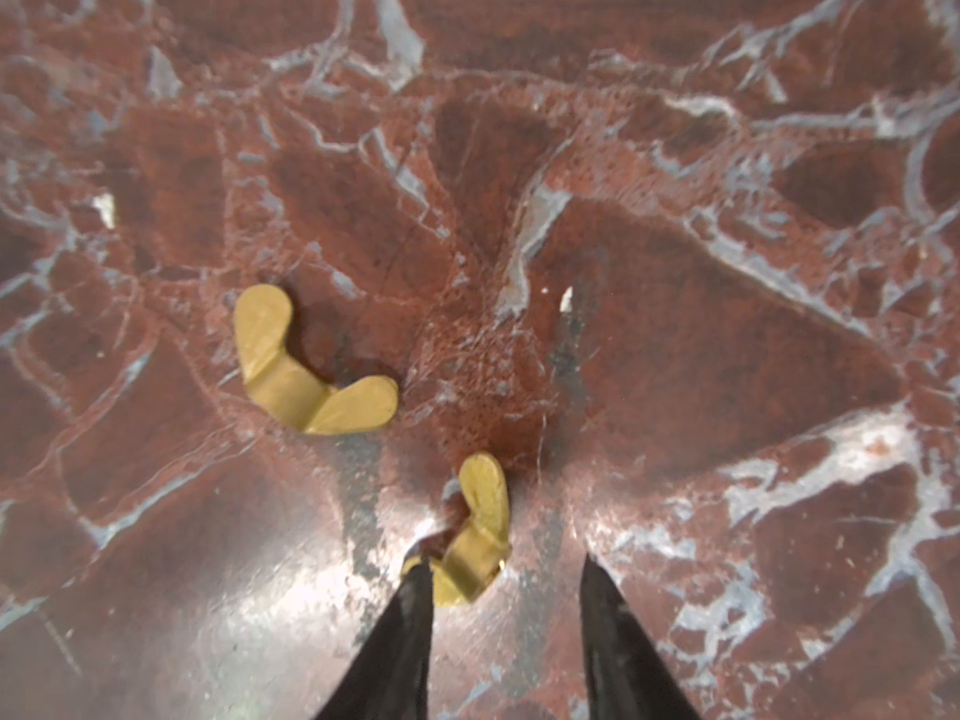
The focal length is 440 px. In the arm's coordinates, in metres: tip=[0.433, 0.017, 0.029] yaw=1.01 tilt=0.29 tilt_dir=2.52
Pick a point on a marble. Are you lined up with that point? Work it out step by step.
Marble: at (711, 218)
Going straight down, the gripper lands at: (495, 572)
Gap right in the picture ≈ 0.049 m
Gap up in the picture ≈ 0.074 m
Picture right, in the arm's axes = (cos(yaw), sin(yaw)) = (cos(1.01), sin(1.01)) = (0.532, 0.847)
Picture up, in the arm's axes = (-sin(yaw), cos(yaw)) = (-0.847, 0.532)
Move = gap right × picture right + gap up × picture up = 0.049 × (0.532, 0.847) + 0.074 × (-0.847, 0.532) = (-0.037, 0.081) m
Target = tip + move = (0.433, 0.017) + (-0.037, 0.081) = (0.396, 0.098) m
Distance to move = √((-0.037)² + 0.081²) = 0.089 m
Lined up (within 0.02 m)? 0.089 ≥ 0.02, so no
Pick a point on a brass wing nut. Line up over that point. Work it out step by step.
Brass wing nut: at (301, 400)
Going straight down, the gripper lands at: (495, 572)
Gap right in the picture ≈ -0.040 m
Gap up in the picture ≈ 0.039 m
Picture right, in the arm's axes = (cos(yaw), sin(yaw)) = (cos(1.01), sin(1.01)) = (0.532, 0.847)
Picture up, in the arm's axes = (-sin(yaw), cos(yaw)) = (-0.847, 0.532)
Move = gap right × picture right + gap up × picture up = -0.040 × (0.532, 0.847) + 0.039 × (-0.847, 0.532) = (-0.054, -0.013) m
Target = tip + move = (0.433, 0.017) + (-0.054, -0.013) = (0.379, 0.004) m
Distance to move = √((-0.054)² + (-0.013)²) = 0.056 m
Lined up to begin with (within 0.02 m)? 0.056 ≥ 0.02, so no
